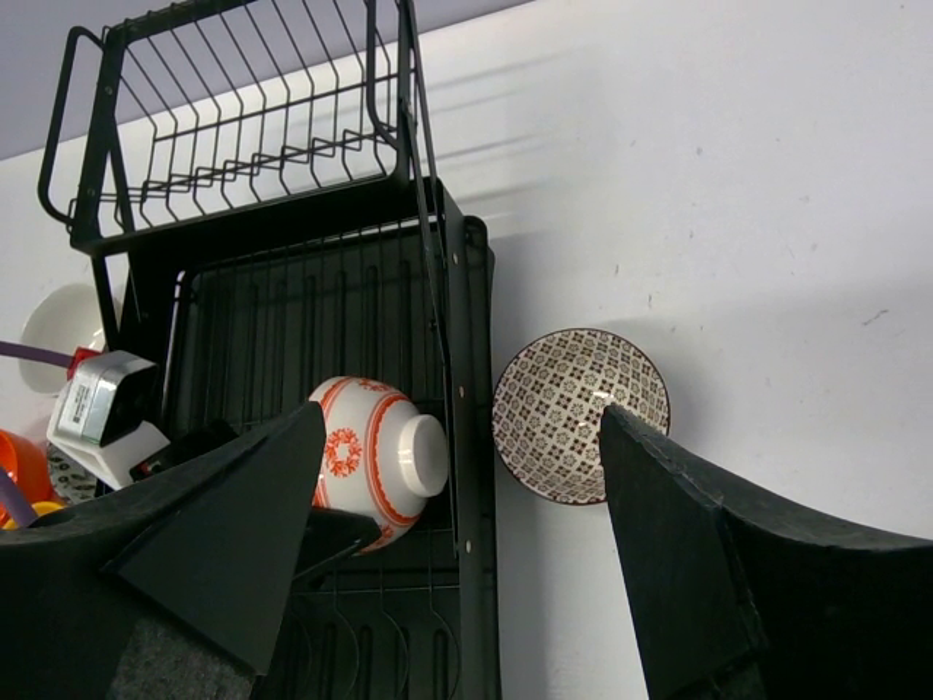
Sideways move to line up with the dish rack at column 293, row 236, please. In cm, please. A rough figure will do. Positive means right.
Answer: -15
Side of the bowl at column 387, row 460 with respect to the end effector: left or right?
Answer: left
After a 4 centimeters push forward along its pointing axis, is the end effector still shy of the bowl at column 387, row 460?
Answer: yes
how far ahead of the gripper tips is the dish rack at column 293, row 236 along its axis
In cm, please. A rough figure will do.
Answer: 28
